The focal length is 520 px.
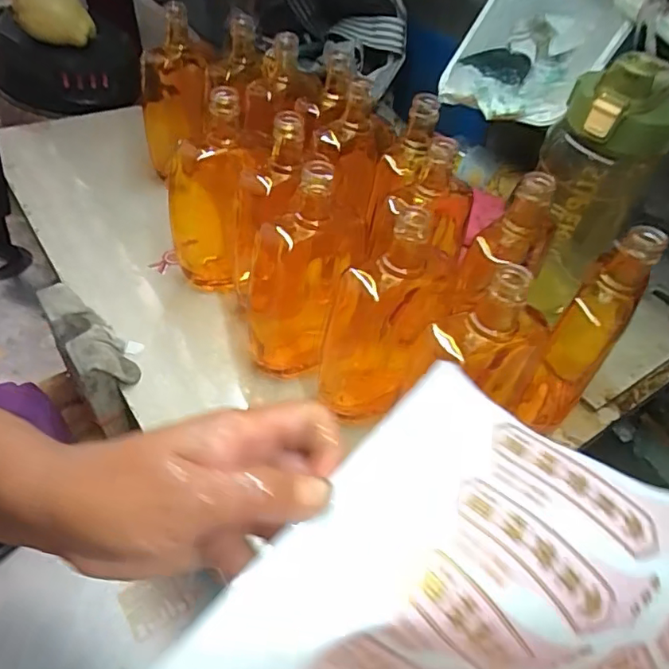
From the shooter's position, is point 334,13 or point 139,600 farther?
point 334,13

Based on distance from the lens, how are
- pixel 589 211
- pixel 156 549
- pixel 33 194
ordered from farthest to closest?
pixel 33 194 → pixel 589 211 → pixel 156 549

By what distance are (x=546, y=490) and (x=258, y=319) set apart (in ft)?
1.106

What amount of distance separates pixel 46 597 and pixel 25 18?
0.788 m

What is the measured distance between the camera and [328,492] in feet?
0.687

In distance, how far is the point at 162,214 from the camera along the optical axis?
0.647 meters

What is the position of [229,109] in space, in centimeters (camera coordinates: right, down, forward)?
(-9.1, -19.3, 46.1)

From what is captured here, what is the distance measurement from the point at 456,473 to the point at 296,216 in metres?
0.245

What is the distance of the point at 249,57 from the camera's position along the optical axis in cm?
60.1

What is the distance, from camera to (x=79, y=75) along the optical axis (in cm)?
79.5

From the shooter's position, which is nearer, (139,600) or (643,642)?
(643,642)

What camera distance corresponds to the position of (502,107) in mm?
562

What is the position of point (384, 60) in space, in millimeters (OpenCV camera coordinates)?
(63, -346, 686)

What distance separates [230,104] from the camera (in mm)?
457

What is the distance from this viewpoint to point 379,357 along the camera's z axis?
49.5cm

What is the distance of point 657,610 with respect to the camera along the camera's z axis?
238 mm

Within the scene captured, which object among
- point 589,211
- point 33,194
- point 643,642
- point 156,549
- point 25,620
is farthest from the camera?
point 33,194

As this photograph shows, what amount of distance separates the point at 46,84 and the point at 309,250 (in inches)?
24.52

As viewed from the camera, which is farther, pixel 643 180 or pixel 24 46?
pixel 24 46

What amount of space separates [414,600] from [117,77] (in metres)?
0.852

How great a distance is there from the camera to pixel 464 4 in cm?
68.3

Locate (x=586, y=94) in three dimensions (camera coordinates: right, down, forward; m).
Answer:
(0.205, -0.195, 0.445)

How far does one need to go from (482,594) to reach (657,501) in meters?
0.116
